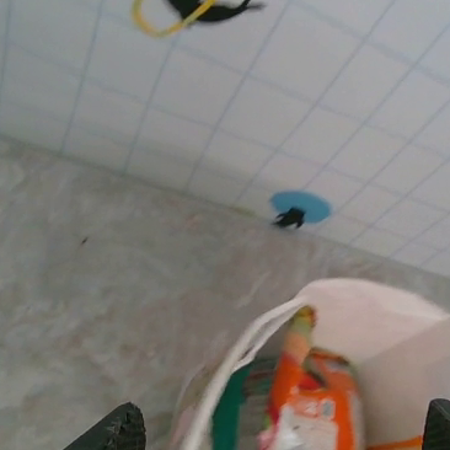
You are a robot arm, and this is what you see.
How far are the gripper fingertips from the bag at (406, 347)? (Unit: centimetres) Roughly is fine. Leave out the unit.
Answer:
29
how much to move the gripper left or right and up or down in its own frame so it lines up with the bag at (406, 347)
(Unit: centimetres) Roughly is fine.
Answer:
right: 10; down: 15
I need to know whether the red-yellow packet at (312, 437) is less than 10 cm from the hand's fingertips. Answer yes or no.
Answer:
No
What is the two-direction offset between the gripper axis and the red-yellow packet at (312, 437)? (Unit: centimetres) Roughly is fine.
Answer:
right: 2; down: 17
